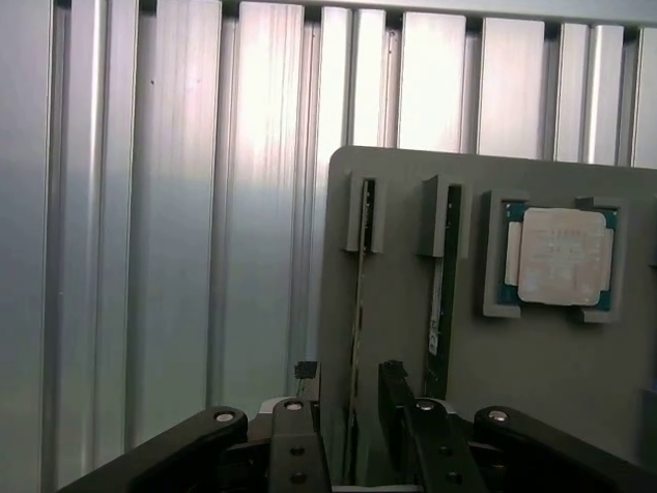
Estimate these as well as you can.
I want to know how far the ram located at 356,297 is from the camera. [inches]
7.1 in
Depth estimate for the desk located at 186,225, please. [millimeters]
200 mm
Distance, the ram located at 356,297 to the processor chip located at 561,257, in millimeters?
94 mm
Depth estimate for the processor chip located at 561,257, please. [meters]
0.182 m
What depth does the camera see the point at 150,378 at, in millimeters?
201 mm
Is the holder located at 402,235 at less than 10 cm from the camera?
no
